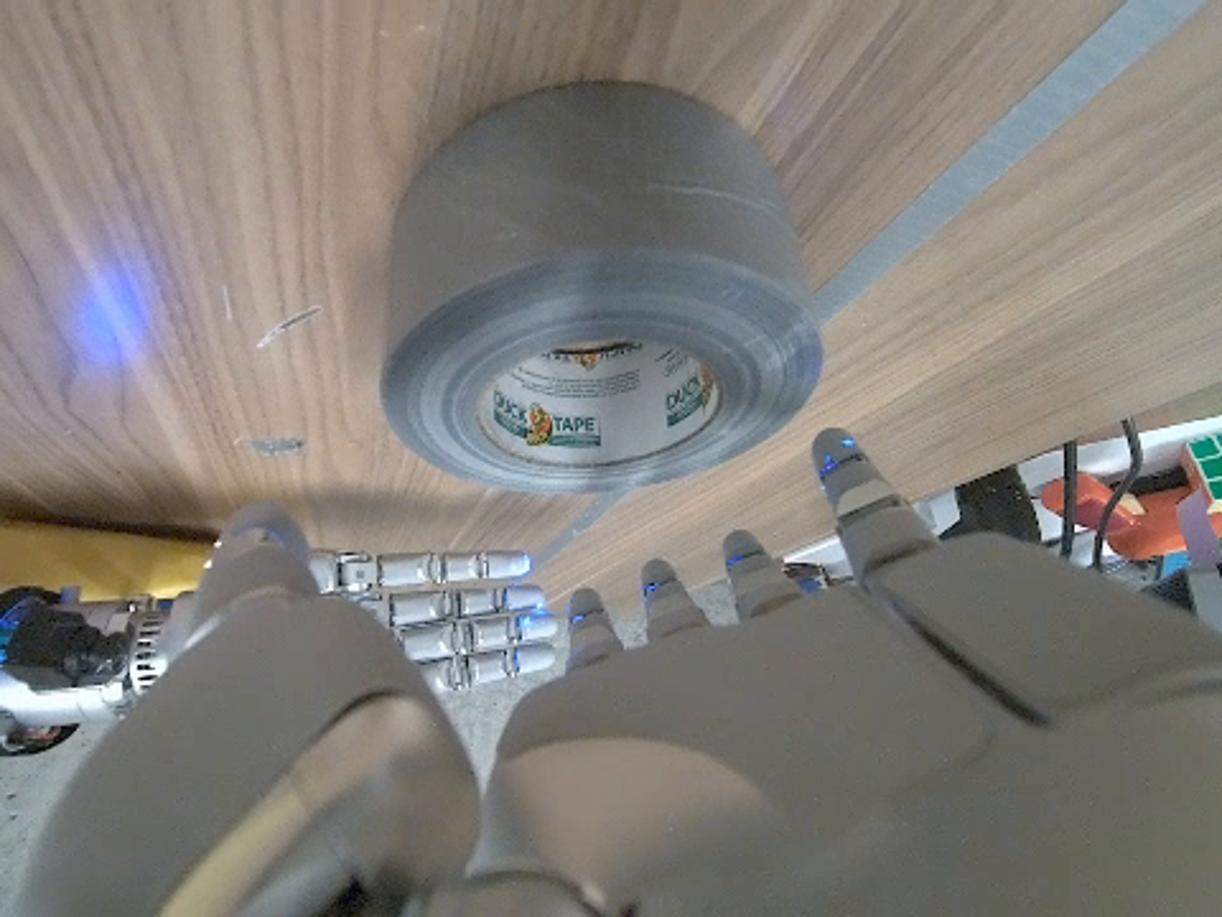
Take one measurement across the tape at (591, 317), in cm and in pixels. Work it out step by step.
Actual size: about 11.2 cm
Edges: (391, 276), (816, 303)
Size in the image = sqrt((816 - 391)^2 + (303 - 276)^2) = 426 px
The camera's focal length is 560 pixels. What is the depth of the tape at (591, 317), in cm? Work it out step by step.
Depth = focal length * actual size / size in the image = 560 * 11.2 / 426 = 14.7 cm
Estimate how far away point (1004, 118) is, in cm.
15.6
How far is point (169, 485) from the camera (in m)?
0.34
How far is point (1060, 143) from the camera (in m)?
0.17
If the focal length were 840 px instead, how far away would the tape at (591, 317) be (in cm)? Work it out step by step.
Depth = focal length * actual size / size in the image = 840 * 11.2 / 426 = 22.1 cm
